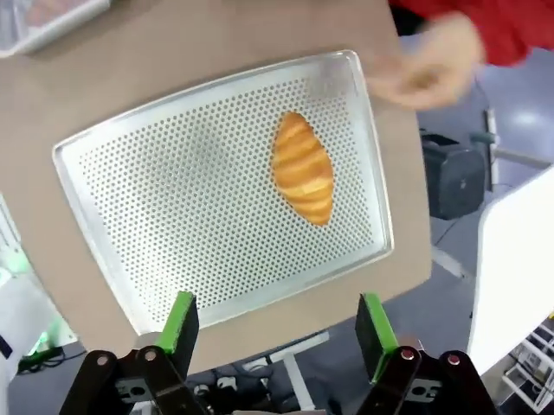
depth at the can = Not visible
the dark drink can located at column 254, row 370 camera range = Not in the image
3D distance between point column 45, row 270 and point column 125, row 61 = 30 cm
the perforated metal tray located at column 173, row 208 depth (from camera) = 38 cm
golden croissant position in the image = column 305, row 168
